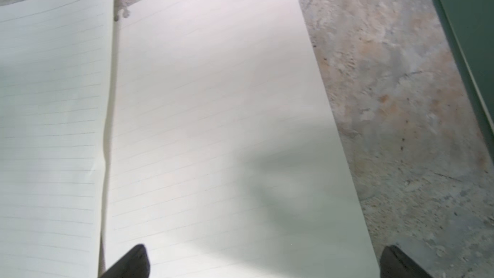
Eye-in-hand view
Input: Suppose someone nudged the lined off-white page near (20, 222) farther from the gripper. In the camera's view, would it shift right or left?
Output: left
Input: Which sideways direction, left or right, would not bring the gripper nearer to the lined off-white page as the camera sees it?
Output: right
